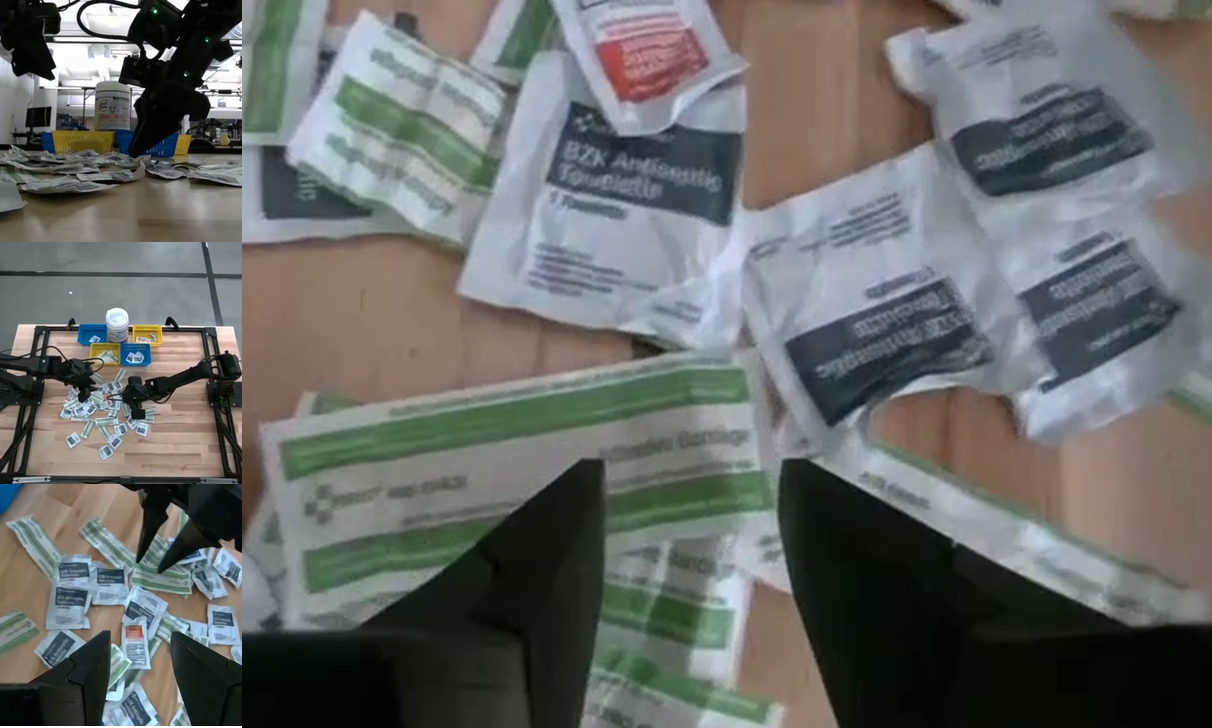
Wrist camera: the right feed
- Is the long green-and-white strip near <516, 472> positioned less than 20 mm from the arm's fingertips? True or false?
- false
